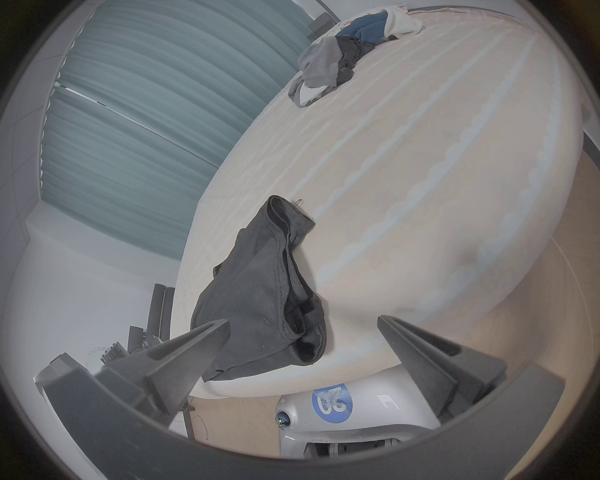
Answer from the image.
point [240, 175] distance to camera (cm) = 54.5
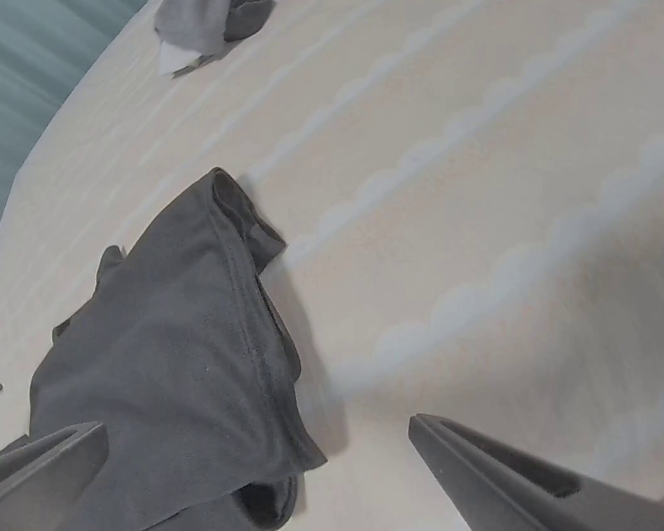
point [110, 344] distance to camera (cm) = 20.7
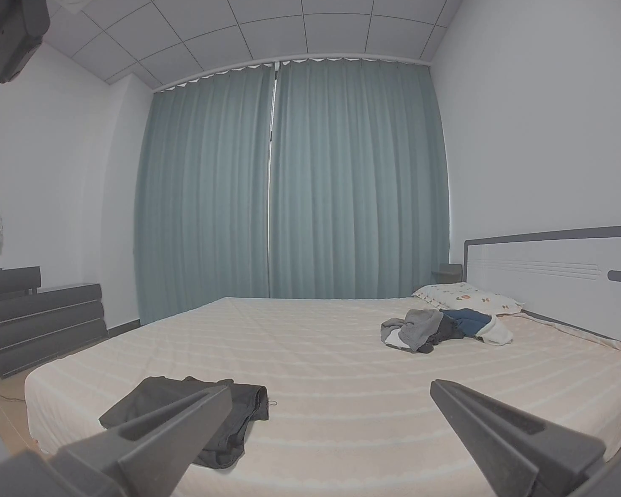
point [383, 139] distance to camera (cm) = 194.9
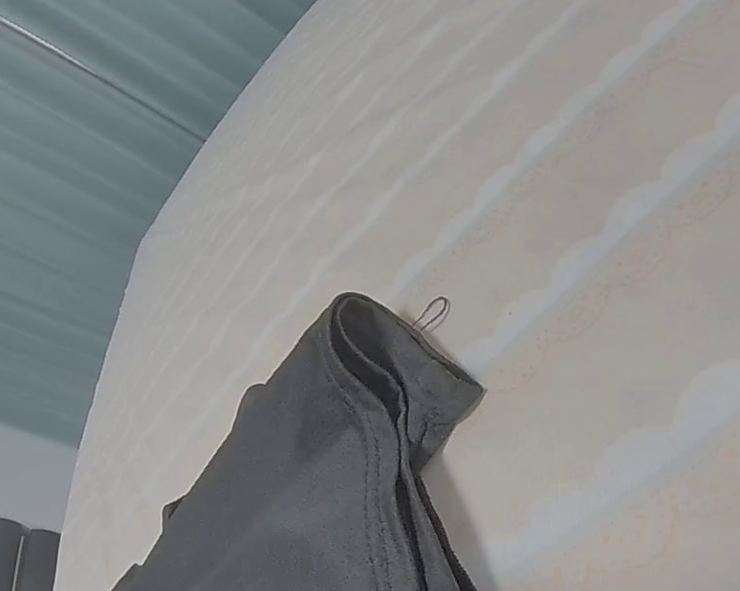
point [404, 44] distance to camera (cm) = 44.8
